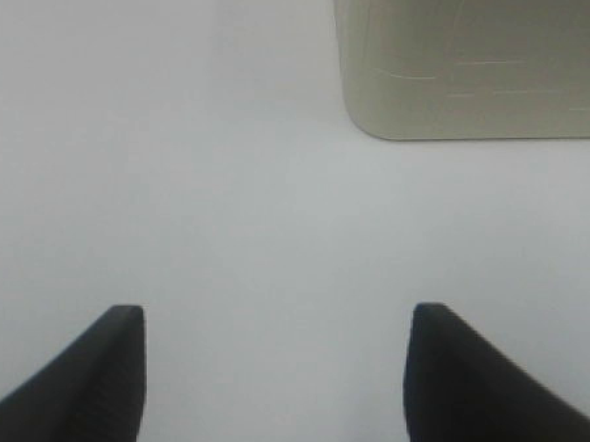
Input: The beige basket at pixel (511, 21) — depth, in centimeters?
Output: 31.1
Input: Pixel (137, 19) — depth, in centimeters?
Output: 44.3
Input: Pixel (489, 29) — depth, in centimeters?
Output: 31.6
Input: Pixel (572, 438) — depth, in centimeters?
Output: 7.9
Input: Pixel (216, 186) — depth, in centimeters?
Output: 38.1
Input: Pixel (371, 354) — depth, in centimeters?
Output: 33.8
